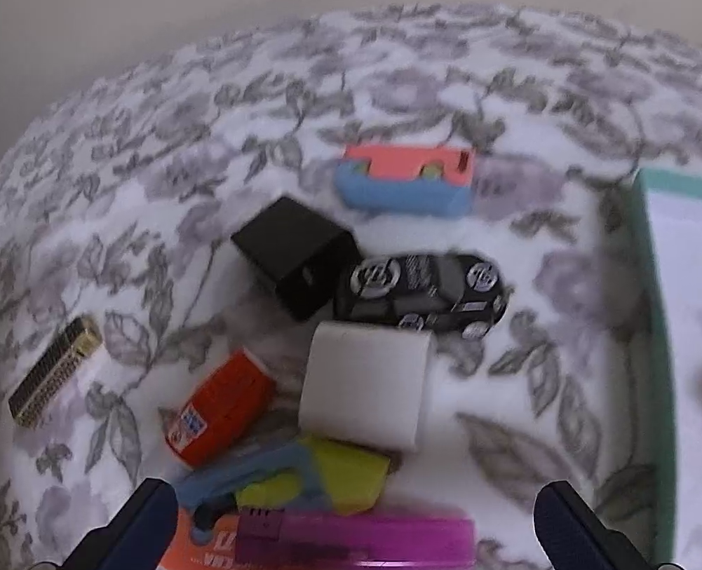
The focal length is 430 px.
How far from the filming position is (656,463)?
124 mm

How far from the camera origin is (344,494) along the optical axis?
13.7 cm

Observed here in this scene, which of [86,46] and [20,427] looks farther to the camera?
[86,46]

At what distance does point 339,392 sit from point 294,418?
0.038 m

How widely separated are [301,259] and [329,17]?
1.242 ft

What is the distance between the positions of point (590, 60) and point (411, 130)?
0.180 metres

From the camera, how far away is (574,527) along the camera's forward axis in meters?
0.074

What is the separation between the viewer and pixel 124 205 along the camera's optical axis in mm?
300

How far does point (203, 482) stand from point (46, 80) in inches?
34.41

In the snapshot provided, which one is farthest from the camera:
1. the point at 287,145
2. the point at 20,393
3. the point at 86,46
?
the point at 86,46

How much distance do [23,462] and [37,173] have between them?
0.396 meters

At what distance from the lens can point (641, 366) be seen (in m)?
0.148

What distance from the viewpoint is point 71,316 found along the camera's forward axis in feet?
0.817

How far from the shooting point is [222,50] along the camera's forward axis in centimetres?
44.6

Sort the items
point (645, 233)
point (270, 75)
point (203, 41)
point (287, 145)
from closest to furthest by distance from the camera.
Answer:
point (645, 233)
point (287, 145)
point (270, 75)
point (203, 41)

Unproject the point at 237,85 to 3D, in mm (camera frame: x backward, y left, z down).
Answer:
(-367, 104, -191)

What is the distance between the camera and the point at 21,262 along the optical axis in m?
0.314

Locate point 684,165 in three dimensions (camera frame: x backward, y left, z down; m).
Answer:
(-0.191, -0.192, -0.080)

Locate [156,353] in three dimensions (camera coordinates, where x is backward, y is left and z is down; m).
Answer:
(-0.210, 0.103, 0.033)

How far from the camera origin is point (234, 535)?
0.128m

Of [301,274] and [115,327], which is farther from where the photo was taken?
[115,327]

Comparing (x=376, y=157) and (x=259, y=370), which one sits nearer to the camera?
(x=259, y=370)

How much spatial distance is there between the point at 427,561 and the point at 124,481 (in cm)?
14.7
